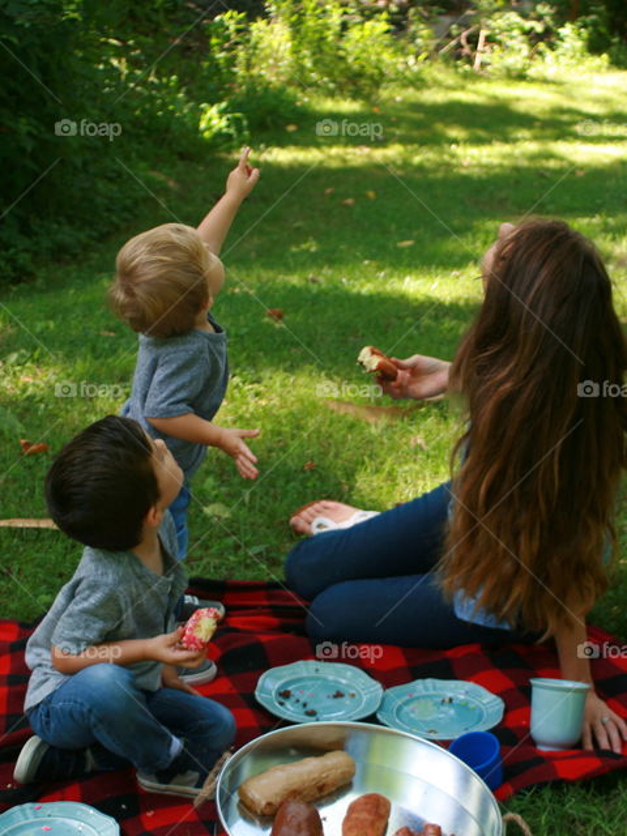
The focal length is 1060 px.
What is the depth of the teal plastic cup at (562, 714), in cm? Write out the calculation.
Edges: (558, 678), (558, 750)
True size ≈ 19.1 cm
Apparent size = 750 - 678 = 72 px
Depth = focal length × true size / apparent size = 1060 × 19.1 / 72 = 281.2 cm
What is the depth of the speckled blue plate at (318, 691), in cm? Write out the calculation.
Edges: (253, 692), (383, 691)
True size ≈ 37.4 cm
Apparent size = √((383 - 253)² + (692 - 691)²) = 130 px
Depth = focal length × true size / apparent size = 1060 × 37.4 / 130 = 305.0 cm
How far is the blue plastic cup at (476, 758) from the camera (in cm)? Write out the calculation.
Edges: (454, 739), (502, 783)
True size ≈ 16.2 cm
Apparent size = √((502 - 454)² + (783 - 739)²) = 65 px
Depth = focal length × true size / apparent size = 1060 × 16.2 / 65 = 264.2 cm
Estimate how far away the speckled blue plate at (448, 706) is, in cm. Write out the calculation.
Edges: (379, 707), (503, 715)
True size ≈ 35.5 cm
Apparent size = √((503 - 379)² + (715 - 707)²) = 124 px
Depth = focal length × true size / apparent size = 1060 × 35.5 / 124 = 303.5 cm
